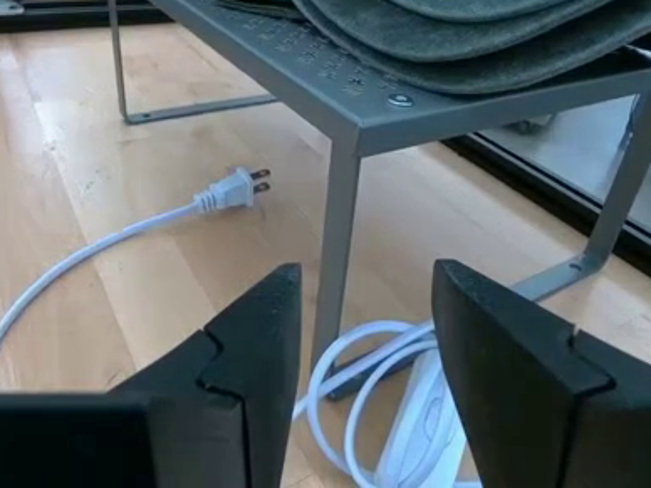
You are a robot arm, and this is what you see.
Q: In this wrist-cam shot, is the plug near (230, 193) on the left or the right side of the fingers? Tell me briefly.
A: Easy: left.
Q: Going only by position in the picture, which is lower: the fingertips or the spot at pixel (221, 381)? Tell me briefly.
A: The spot at pixel (221, 381) is lower in the picture.
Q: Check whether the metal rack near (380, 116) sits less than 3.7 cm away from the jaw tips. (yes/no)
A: No
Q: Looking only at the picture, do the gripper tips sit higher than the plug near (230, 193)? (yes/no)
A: No.
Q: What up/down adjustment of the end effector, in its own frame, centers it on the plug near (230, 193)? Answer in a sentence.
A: You'd move 7.0 cm down.
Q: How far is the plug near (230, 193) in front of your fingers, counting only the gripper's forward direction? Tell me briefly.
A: 23.6 cm from the fingertips.
